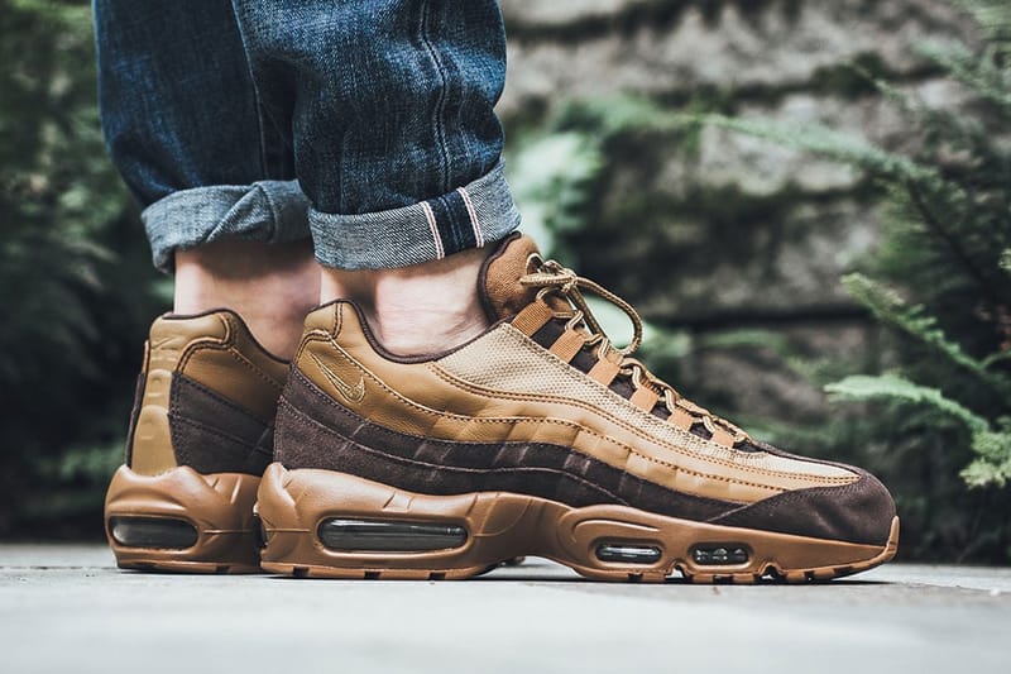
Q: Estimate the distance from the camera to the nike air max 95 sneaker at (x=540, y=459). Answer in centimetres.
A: 78.7 centimeters
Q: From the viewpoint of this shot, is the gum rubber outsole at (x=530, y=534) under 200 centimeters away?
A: Yes
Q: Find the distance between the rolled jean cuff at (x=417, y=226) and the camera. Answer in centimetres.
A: 77.7 centimeters
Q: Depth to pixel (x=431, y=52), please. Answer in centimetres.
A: 77.0 centimeters
